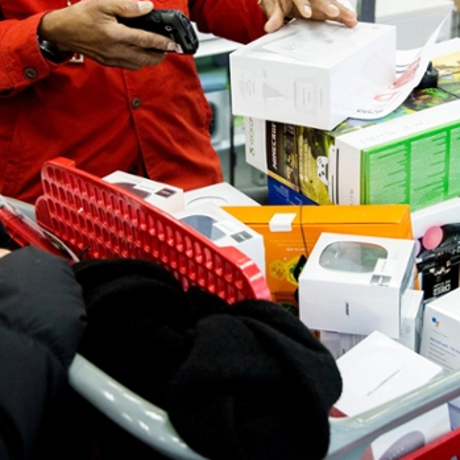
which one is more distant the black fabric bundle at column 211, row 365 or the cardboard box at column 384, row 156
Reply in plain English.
Depth comparison of the black fabric bundle at column 211, row 365 and the cardboard box at column 384, row 156: the farther is the cardboard box.
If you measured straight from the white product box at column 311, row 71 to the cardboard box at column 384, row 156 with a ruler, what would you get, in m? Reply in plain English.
The distance from the white product box at column 311, row 71 to the cardboard box at column 384, row 156 is 0.170 m.
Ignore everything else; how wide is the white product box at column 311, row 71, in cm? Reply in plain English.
Measured across, the white product box at column 311, row 71 comes to 17.3 cm.
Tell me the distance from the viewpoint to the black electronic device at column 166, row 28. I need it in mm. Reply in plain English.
The black electronic device at column 166, row 28 lies at roughly 2014 mm from the camera.
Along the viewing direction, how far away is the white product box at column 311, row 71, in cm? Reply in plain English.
Relative to the camera, the white product box at column 311, row 71 sits at a depth of 200.3 cm.
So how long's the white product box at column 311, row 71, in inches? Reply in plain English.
The longest side of the white product box at column 311, row 71 is approximately 10.2 in.
